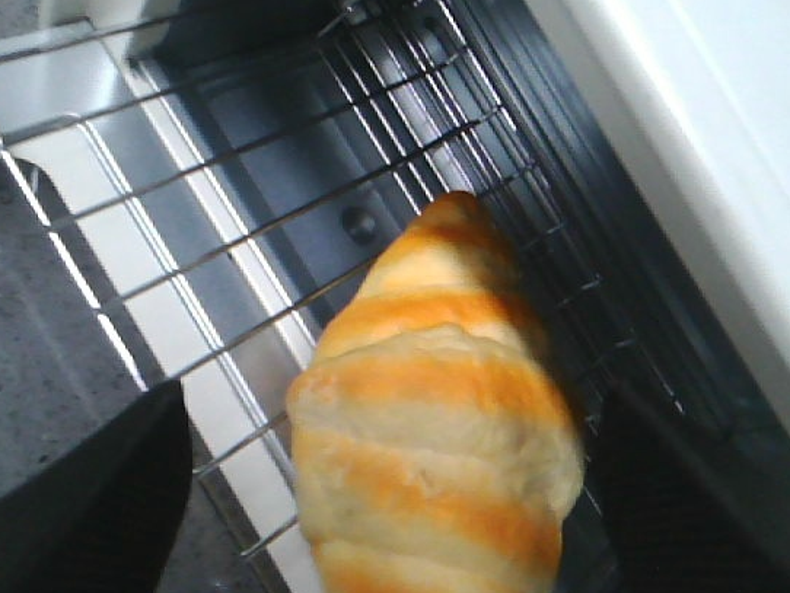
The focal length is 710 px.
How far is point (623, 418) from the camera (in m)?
0.106
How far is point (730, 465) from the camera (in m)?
0.089
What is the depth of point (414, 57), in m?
0.304
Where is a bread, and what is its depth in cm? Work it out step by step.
Location: (436, 448)
Opposite edges: (290, 418), (556, 390)
Span in the image = √((556 − 290)² + (418 − 390)²) = 267 px
Physical span ≈ 6.6 cm
Depth = focal length × physical span ÷ span in the image = 710 × 6.6 ÷ 267 = 17.6 cm
